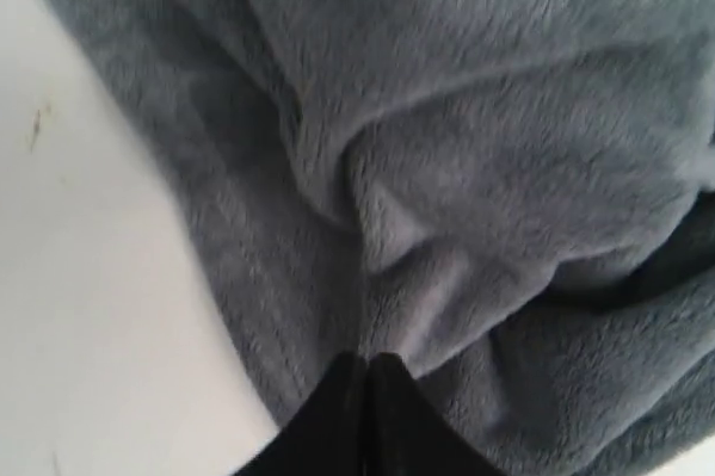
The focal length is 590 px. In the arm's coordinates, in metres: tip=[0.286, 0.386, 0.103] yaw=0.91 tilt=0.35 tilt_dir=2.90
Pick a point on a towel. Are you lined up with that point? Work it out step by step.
Towel: at (484, 190)
Where the gripper would land: (399, 339)
Offset right in the image ≈ 0.024 m
Offset up in the image ≈ 0.052 m
Image right, in the arm's axes = (cos(yaw), sin(yaw)) = (cos(0.91), sin(0.91)) = (0.614, 0.790)
Image up, in the arm's axes = (-sin(yaw), cos(yaw)) = (-0.790, 0.614)
Move = offset right × image right + offset up × image up = 0.024 × (0.614, 0.790) + 0.052 × (-0.790, 0.614) = (-0.026, 0.051) m
New position = tip + move = (0.286, 0.386) + (-0.026, 0.051) = (0.260, 0.437) m
Length of the move = √((-0.026)² + 0.051²) = 0.057 m
Lined up (within 0.02 m)? 0.057 ≥ 0.02, so no
